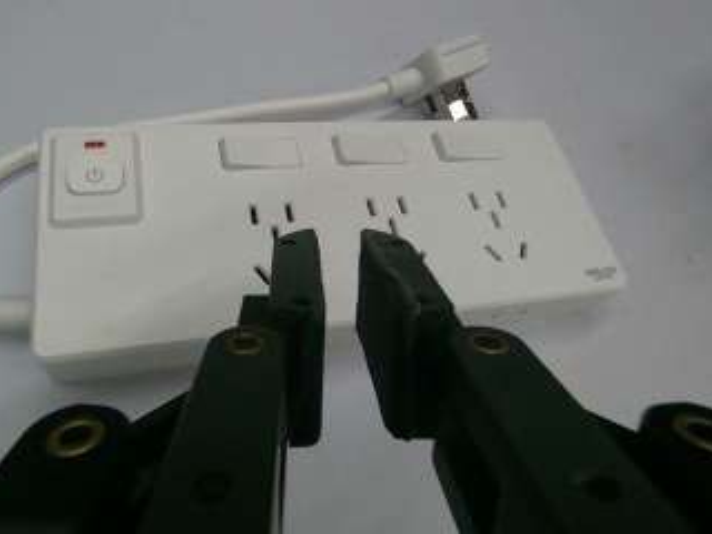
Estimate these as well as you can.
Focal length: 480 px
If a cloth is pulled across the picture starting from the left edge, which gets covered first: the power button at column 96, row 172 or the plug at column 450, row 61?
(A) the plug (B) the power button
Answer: (B)
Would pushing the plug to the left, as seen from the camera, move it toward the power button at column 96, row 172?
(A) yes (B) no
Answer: (A)
